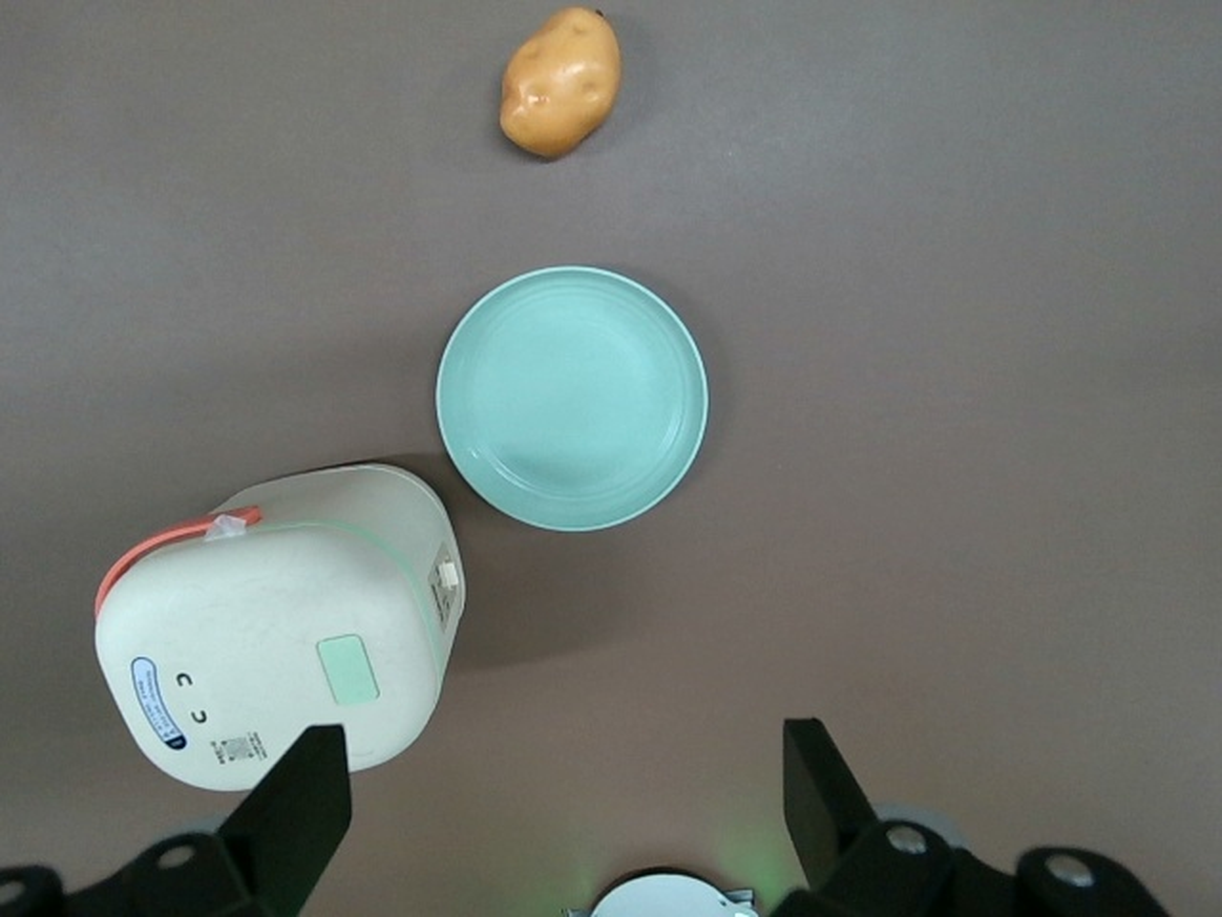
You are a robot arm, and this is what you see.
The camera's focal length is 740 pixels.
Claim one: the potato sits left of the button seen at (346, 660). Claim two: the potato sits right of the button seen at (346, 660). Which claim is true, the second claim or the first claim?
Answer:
The second claim
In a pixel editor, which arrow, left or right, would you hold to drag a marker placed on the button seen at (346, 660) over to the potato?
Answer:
Right
